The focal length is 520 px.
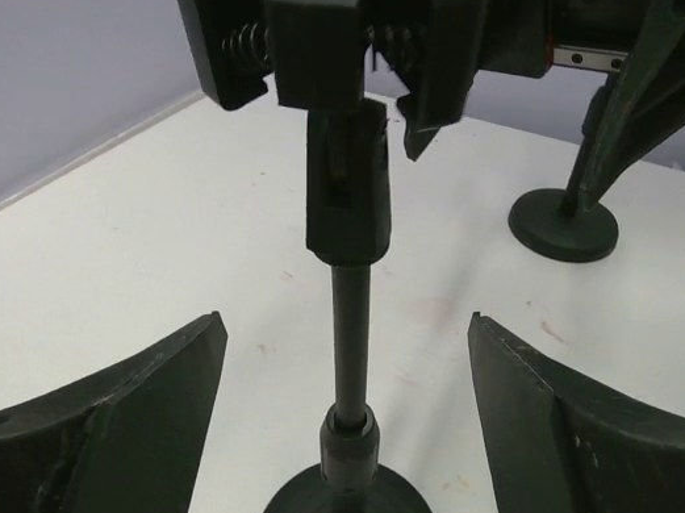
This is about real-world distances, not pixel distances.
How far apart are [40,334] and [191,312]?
118 mm

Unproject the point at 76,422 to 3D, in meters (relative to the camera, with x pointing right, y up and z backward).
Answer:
(-0.039, -0.025, -0.077)

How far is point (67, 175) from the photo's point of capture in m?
0.602

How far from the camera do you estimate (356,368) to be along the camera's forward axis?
0.557ft

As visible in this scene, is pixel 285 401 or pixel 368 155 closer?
pixel 368 155

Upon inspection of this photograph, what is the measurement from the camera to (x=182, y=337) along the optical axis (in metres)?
0.125

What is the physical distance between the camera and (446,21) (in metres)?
0.085

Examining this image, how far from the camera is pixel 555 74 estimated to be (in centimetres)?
66.8

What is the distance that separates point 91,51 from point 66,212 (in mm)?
205

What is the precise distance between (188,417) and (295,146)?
1.841 feet

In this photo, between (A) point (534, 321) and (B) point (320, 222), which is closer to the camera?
(B) point (320, 222)

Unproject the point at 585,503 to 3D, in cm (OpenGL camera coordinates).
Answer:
(3.5, -3.5, -7.1)

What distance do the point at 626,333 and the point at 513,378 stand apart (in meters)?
0.378

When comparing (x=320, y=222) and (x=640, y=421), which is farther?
(x=320, y=222)

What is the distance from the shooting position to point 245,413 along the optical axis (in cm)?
36.6

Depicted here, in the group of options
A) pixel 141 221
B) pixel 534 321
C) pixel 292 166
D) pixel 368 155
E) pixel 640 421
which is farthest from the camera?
pixel 292 166

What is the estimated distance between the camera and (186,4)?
3.46 inches

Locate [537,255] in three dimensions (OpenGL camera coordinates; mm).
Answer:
(191, 1, -496)

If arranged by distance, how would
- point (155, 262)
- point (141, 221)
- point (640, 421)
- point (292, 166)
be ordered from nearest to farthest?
point (640, 421) → point (155, 262) → point (141, 221) → point (292, 166)

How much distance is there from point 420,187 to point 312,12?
51.2 centimetres

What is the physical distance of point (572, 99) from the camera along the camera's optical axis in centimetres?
67.5

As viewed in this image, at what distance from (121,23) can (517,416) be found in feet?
2.271

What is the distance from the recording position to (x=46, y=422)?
0.076 metres
